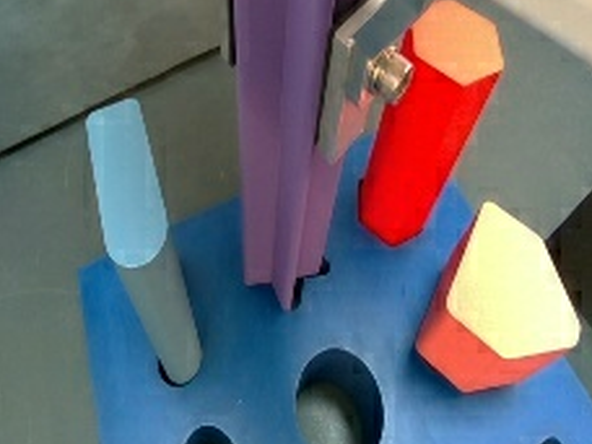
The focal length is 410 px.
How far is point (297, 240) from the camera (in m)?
0.177
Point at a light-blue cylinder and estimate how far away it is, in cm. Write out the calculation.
Location: (141, 224)
Edges: (107, 253), (172, 237)
Size in pixels = √((172 - 107)² + (253 - 237)²) = 67 px
Physical size ≈ 2.0 cm
Distance from the camera = focal length × physical size / size in pixels = 410 × 2.0 / 67 = 12.2 cm
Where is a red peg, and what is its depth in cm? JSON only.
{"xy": [419, 136], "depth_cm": 18.4}
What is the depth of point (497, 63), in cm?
16.4
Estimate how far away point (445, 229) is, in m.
0.246
